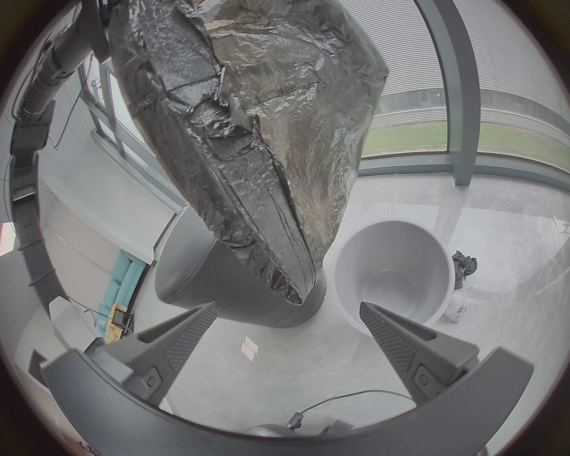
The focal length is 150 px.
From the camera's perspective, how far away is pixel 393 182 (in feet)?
1.959

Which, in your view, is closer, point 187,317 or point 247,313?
point 187,317

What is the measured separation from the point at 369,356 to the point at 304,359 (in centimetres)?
20.9

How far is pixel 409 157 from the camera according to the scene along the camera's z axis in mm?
551

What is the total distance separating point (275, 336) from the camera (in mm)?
507

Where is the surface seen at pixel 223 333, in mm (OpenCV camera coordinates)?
(-300, 526, 631)

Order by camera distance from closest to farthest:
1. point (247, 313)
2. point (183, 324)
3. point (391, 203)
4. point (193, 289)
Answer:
1. point (183, 324)
2. point (193, 289)
3. point (247, 313)
4. point (391, 203)

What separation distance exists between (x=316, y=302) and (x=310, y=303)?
42 millimetres

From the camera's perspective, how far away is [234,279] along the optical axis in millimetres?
233

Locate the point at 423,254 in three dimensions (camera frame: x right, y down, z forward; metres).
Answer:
(0.296, 0.058, 0.251)

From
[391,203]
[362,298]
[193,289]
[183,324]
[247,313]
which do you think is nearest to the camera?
[183,324]

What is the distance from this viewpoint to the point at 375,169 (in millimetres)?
653

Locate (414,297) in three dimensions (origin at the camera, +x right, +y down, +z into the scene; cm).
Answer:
(34.8, 18.7, 30.9)

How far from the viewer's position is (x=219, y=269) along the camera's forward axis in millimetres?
211

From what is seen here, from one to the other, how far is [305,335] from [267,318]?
0.224 m

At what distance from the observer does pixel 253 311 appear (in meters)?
0.292

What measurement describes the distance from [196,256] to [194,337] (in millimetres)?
163

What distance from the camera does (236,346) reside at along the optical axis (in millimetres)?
556

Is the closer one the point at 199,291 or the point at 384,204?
the point at 199,291

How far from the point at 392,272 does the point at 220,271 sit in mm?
445

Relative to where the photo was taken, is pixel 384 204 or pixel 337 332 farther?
pixel 384 204

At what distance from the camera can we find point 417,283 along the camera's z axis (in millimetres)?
294

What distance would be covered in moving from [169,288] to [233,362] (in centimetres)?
57.9
